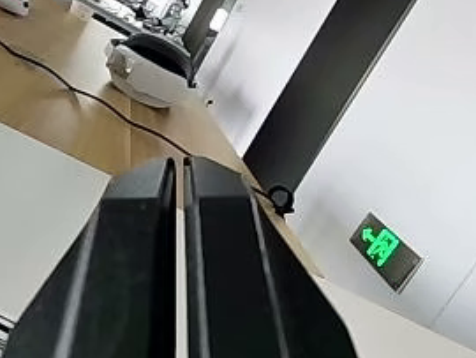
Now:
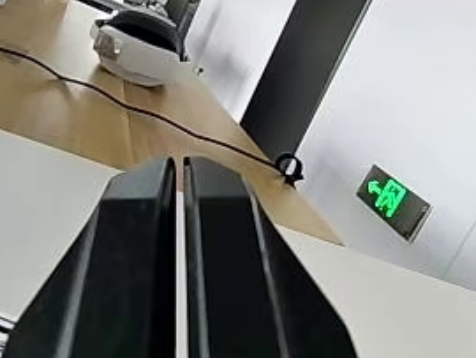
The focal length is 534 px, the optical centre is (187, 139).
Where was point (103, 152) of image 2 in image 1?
[103, 161]
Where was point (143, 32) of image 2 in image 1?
[156, 56]
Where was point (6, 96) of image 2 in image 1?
[17, 98]
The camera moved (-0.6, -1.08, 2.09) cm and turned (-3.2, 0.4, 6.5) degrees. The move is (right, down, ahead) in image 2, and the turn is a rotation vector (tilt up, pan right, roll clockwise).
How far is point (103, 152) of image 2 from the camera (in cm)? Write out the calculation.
Match in image 1: (103, 161)
Lens distortion: small
Without the rotation = (103, 161) rotated by (3.2, -0.4, -6.5) degrees = (101, 141)
Shift in y = 141 - 152 = -11 px
Pixels from centre = 141 - 139 = 2 px
Depth = (focal length · move down - pixels from centre · move ahead) / shift = (534 · (-1.08) - 2 · 2.09) / (-11) = (-576.72 - 4.18) / (-11) = -580.9 / (-11) = 52.8 cm
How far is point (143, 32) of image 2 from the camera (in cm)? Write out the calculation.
Match in image 1: (156, 56)
Lens distortion: small
Without the rotation = (156, 56) rotated by (3.2, -0.4, -6.5) degrees = (141, 29)
Shift in y = 29 - 32 = -3 px, too small to triangulate
Depth by eye ≈ 100.2 cm
